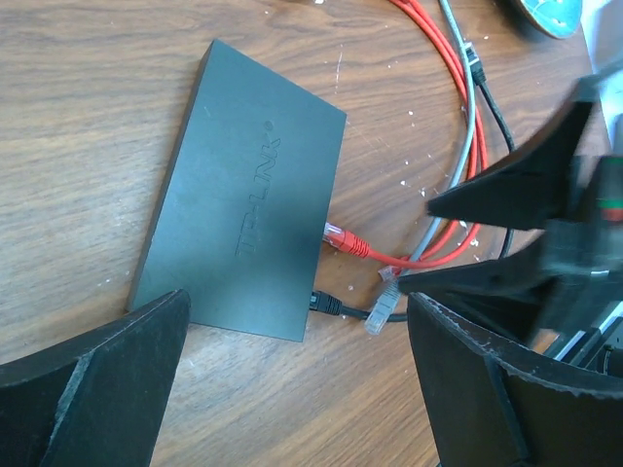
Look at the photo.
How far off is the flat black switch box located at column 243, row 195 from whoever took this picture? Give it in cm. about 21.8 centimeters
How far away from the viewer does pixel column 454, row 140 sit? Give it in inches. about 14.7 inches
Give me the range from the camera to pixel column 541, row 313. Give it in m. about 0.159 meters
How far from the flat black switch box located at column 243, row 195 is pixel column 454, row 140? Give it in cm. about 24.5 centimeters
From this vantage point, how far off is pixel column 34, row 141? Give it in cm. about 18.6 centimeters
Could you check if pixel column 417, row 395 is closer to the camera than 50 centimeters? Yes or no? yes
